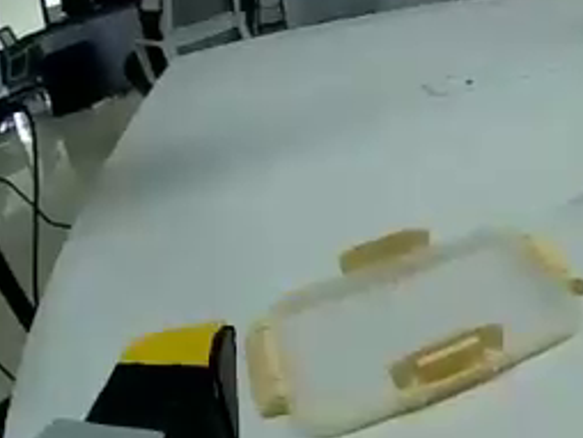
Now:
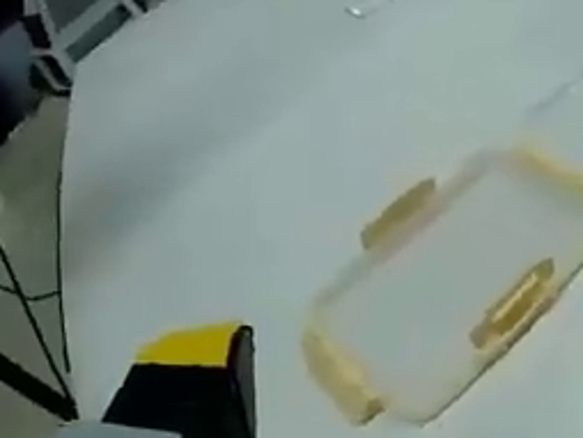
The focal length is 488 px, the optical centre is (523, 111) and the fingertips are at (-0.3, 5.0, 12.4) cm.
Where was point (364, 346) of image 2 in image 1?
[305, 356]
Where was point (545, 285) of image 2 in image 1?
[489, 352]
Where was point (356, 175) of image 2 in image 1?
[368, 216]
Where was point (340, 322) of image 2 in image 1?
[296, 331]
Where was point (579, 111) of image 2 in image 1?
out of view
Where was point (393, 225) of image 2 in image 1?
[375, 261]
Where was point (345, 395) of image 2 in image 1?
[260, 384]
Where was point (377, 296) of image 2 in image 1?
[340, 320]
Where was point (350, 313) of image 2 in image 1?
[308, 326]
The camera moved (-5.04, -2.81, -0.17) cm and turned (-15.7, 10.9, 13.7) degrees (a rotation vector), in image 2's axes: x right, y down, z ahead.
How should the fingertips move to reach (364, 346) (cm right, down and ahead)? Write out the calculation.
Same point in image 1: (305, 356)
Lens distortion: noticeable, but triangulation still works here
Without the rotation = (305, 356) rotated by (15.7, -10.9, -13.7) degrees = (265, 274)
Disparity in x = 265 - 364 = -99 px
Pixels from centre = 265 - 523 = -258 px
Depth = (focal length * move right - pixels from centre * move ahead) / disparity = (488 * (-5.04) - (-258) * (-0.17)) / (-99) = (-2459.52 - 43.86) / (-99) = -2503.38 / (-99) = 25.3 cm
Right of the camera ~ -9.4 cm
Down from the camera ~ 13.9 cm
Offset = (right, down, depth) - fingertips = (-9.4, 13.9, 25.3) - (-0.3, 5.0, 12.4) = (-9.1, 8.9, 12.9) cm
Would closing now pinch that exact spot? no
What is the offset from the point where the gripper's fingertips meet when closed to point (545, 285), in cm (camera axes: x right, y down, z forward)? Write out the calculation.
Same point in image 1: (489, 352)
Lens distortion: noticeable, but triangulation still works here
Without the rotation = (489, 352) rotated by (15.7, -10.9, -13.7) degrees = (441, 218)
Disparity in x = 441 - 545 = -104 px
Pixels from centre = 441 - 523 = -82 px
Depth = (focal length * move right - pixels from centre * move ahead) / disparity = (488 * (-5.04) - (-82) * (-0.17)) / (-104) = (-2459.52 - 13.94) / (-104) = -2473.46 / (-104) = 23.8 cm
Right of the camera ~ 1.1 cm
Down from the camera ~ 8.9 cm
Offset = (right, down, depth) - fingertips = (1.1, 8.9, 23.8) - (-0.3, 5.0, 12.4) = (1.4, 3.9, 11.4) cm
Would closing now pinch that exact spot? no
